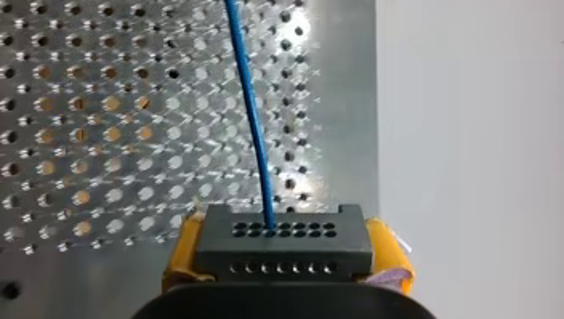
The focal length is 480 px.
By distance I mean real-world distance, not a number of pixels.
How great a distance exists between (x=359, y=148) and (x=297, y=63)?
3.10 inches

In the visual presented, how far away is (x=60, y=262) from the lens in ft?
1.007

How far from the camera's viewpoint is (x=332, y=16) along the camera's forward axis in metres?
0.356

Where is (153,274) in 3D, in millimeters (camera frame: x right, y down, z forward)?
(-87, 77, 323)

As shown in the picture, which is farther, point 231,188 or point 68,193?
point 231,188

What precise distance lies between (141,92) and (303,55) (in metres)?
0.117

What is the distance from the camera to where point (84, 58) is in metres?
0.310

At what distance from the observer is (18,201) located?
0.301 m

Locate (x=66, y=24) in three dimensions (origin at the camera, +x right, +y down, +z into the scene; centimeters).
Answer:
(-13.7, -8.5, 30.7)

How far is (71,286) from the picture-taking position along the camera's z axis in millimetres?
309

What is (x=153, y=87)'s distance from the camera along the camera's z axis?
323 millimetres

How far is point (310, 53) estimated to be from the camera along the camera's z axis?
0.352 m

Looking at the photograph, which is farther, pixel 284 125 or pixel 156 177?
pixel 284 125

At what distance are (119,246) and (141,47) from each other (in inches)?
5.20

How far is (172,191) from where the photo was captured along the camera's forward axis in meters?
0.326

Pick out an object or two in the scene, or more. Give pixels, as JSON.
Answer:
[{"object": "connector", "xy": [282, 244]}]

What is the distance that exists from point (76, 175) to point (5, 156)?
42 mm

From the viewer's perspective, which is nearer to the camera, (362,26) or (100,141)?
(100,141)
